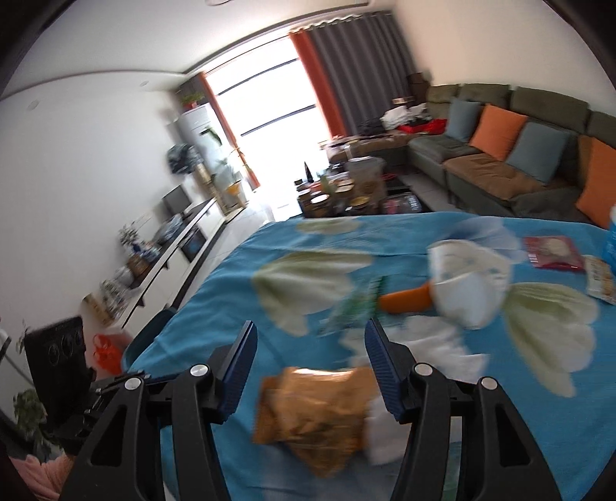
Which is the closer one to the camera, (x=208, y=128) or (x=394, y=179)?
(x=394, y=179)

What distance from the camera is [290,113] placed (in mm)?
3227

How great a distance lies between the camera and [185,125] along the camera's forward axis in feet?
8.45

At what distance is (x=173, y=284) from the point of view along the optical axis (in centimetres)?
182.2

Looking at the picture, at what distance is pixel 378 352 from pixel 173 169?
330.4 centimetres

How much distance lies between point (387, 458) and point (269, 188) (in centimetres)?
377.0

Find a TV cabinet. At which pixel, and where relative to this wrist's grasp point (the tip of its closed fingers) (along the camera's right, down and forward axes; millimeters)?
(177, 247), offset (-1251, -217, 1856)

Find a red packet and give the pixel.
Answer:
[551, 253]

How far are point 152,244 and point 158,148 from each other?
4.556 feet

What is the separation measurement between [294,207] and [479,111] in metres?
2.11

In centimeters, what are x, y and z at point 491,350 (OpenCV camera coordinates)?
(14.7, 6.8, 14.0)

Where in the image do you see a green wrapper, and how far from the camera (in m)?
(358, 305), 0.233 m

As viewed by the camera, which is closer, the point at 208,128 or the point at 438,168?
the point at 438,168

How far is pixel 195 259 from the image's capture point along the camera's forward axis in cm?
217.0

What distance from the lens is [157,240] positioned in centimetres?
203.7

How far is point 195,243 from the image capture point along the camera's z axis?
223.7 cm

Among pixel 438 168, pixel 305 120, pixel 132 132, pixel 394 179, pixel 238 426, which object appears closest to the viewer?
pixel 238 426

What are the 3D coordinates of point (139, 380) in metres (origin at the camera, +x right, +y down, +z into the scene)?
(-0.058, 0.039, 0.058)

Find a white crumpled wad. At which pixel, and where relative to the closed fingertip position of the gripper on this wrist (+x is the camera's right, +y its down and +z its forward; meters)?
(466, 285), offset (0.118, -0.022, 0.021)

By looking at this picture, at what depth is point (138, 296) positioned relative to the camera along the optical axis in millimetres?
1438

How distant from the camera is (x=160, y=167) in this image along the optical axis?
2.30 m

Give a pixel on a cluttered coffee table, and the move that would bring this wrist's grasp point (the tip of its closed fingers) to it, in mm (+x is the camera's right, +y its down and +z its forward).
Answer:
(347, 193), offset (159, -351, 849)

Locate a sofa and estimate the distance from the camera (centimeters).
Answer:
(501, 166), 98.5 centimeters
